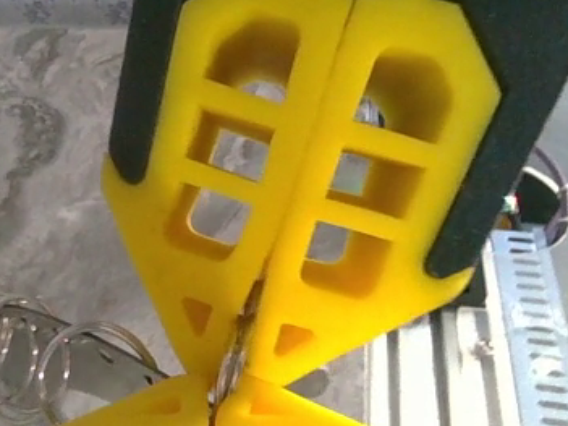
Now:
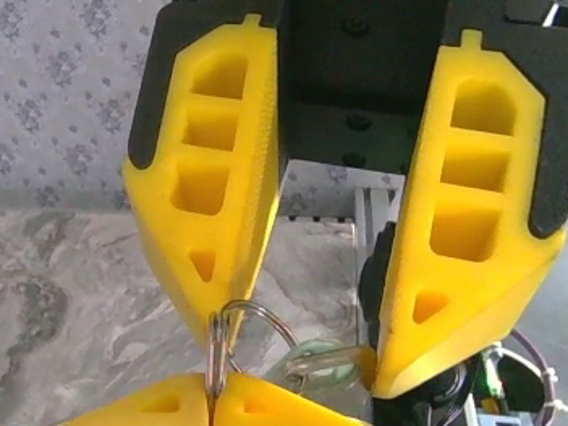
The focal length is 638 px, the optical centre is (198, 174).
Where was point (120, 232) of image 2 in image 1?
[117, 48]
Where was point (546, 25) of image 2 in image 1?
moved
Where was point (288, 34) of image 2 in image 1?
moved
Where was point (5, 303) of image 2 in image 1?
[0, 126]
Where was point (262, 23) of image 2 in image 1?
moved
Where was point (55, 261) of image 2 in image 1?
[50, 81]
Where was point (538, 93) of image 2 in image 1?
moved
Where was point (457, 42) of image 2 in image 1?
moved
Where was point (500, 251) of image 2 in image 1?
moved
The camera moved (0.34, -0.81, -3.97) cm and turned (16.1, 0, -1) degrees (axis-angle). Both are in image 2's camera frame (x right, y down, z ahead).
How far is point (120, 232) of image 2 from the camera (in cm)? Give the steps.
Same point in image 1: (117, 48)
Lens distortion: small
With the camera's turn undone = (117, 48) rotated by (-16.1, 0, 1) degrees = (119, 228)
Parallax in y = 228 - 232 = -4 px, too small to triangulate
Depth ≈ 75.9 cm
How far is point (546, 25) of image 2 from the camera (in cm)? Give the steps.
Same point in image 1: it moved, so can't triangulate
Depth ≈ 12.3 cm
